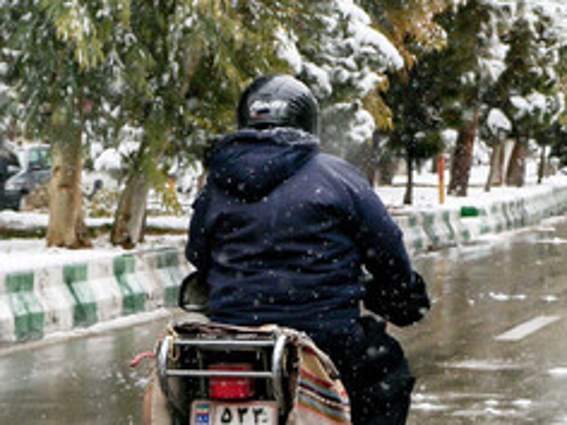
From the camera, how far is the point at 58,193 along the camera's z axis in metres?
23.3

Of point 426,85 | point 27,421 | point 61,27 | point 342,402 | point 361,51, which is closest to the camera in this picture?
point 342,402

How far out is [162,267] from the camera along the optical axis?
19786 mm

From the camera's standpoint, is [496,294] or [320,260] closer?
[320,260]

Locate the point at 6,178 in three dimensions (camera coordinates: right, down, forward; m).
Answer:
(-6.06, -0.73, 41.49)

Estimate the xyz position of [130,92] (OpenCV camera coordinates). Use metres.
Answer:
(-1.74, -1.37, 21.73)

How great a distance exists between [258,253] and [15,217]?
2717 centimetres

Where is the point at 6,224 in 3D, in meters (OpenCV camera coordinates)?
(-4.45, 0.19, 30.51)

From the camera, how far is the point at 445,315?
18153mm

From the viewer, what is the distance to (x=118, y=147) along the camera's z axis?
78.7 feet

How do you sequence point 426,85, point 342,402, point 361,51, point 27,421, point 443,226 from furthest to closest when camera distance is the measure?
1. point 426,85
2. point 443,226
3. point 361,51
4. point 27,421
5. point 342,402

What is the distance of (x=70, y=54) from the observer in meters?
21.5

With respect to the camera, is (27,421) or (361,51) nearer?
(27,421)

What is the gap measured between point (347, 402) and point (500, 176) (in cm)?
5713

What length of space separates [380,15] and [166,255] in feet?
26.8

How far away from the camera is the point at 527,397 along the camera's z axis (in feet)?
39.9

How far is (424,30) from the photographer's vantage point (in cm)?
2931

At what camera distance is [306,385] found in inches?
238

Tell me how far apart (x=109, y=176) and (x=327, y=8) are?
26.5 feet

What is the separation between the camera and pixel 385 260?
6479 mm

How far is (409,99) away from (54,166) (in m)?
14.9

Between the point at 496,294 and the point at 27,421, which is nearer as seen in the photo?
the point at 27,421

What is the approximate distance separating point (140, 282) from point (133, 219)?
16.1 feet
